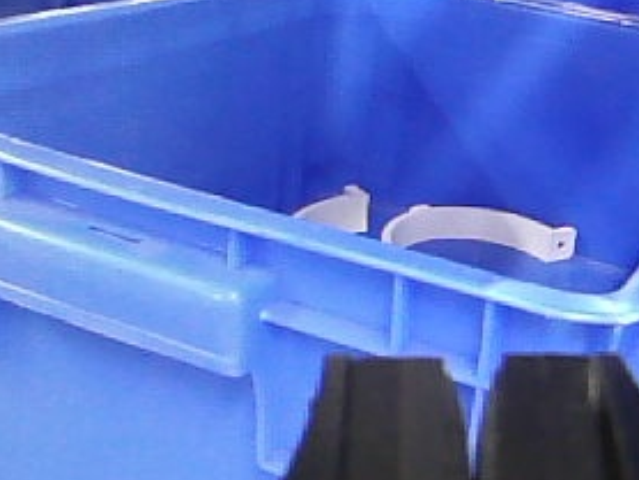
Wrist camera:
(1) What's the distance from my viewpoint to the surface at [10, 272], in millimetres? Return JSON.
Solution: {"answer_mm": 359}
(2) Camera-to-surface at [463, 469] range, in millimetres? Return JSON.
Solution: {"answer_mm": 99}
(3) Straight-line distance, the surface at [387, 198] to the surface at [343, 182], in millimetres? Return JSON.
Solution: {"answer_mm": 32}
(4) From this vantage point, how far off is the surface at [343, 182], in millimetres? Return JSON.
Solution: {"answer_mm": 772}
